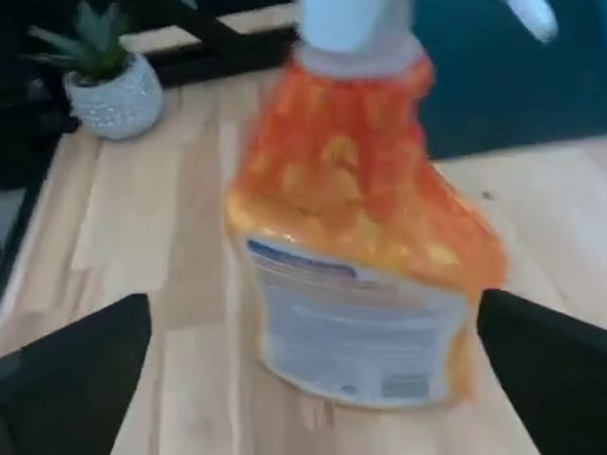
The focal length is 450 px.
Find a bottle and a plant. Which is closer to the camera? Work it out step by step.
Bottle: at (371, 251), depth ≈ 18.3 cm
Plant: at (91, 56), depth ≈ 44.0 cm
Depths: 18.3 < 44.0
Answer: bottle
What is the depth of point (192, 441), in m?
0.263
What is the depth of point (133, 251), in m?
0.375
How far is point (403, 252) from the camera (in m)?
0.183
